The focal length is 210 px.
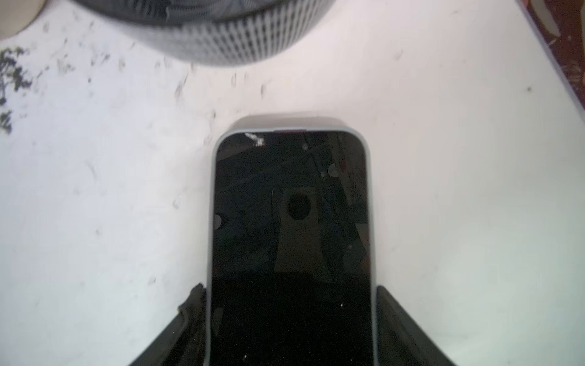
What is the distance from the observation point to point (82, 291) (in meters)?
0.099

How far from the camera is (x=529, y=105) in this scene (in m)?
0.110

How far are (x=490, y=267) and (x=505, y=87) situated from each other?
89mm

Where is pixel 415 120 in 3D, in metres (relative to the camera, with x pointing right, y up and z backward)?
(0.065, 0.029, -0.108)

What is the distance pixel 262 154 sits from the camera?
0.306 feet

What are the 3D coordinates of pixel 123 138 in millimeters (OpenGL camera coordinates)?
(-88, 20, -107)

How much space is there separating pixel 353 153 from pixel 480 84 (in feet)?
0.279

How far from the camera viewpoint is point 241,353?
85mm

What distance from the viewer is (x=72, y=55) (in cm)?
11.2

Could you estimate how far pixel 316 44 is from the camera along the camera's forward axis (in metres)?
0.111

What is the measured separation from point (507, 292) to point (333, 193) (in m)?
0.097

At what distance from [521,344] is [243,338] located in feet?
0.424

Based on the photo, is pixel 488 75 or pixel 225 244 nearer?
pixel 225 244

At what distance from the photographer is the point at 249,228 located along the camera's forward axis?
0.296 ft

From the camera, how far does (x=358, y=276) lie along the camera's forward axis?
0.088 meters
